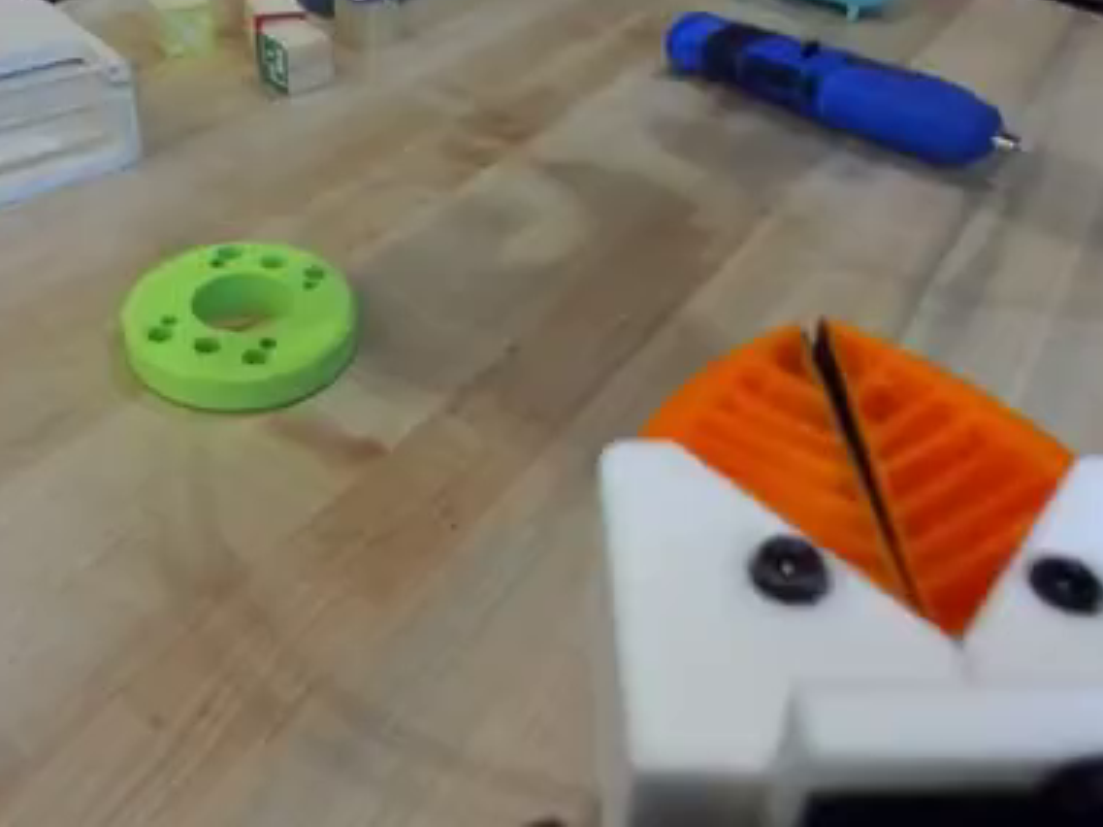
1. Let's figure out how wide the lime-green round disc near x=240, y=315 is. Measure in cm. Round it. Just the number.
9
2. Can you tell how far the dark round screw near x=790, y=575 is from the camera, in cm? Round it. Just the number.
11
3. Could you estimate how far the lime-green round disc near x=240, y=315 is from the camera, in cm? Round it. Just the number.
44
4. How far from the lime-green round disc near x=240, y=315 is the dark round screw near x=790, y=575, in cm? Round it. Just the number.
36
